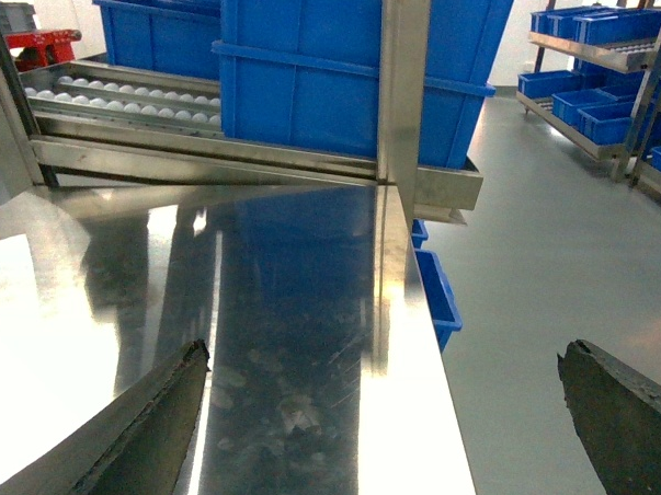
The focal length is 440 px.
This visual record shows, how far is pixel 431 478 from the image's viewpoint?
0.946 feet

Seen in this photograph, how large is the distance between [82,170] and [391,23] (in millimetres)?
562

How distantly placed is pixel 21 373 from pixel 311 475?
26.6cm

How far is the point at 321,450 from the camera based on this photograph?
0.307 m

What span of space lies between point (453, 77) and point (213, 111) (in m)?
0.568

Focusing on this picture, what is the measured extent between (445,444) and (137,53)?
48.53 inches

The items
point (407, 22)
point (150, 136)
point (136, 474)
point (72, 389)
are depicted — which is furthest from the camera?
point (150, 136)

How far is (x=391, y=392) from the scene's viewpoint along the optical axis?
353 mm

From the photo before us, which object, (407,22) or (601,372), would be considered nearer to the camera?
(601,372)

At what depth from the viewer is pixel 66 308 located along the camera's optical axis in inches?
17.82

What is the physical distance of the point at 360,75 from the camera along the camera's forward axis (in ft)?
2.426

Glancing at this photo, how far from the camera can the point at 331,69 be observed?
0.732 meters

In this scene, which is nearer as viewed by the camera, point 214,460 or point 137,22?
point 214,460

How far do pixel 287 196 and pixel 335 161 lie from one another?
4.94 inches

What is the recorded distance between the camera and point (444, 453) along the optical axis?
0.304m

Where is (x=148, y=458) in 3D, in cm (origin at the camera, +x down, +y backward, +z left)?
(3.8, -7.9, 3.3)

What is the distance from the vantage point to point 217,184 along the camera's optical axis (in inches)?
30.37

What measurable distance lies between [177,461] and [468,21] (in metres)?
0.762

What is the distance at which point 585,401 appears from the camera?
8.6 cm

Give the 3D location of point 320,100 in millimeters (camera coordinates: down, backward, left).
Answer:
(-258, -769, 17)

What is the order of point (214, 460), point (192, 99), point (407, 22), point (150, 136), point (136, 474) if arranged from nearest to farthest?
1. point (136, 474)
2. point (214, 460)
3. point (407, 22)
4. point (150, 136)
5. point (192, 99)

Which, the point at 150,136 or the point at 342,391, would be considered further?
the point at 150,136

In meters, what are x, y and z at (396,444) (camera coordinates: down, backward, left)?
(0.142, -0.312, -0.047)
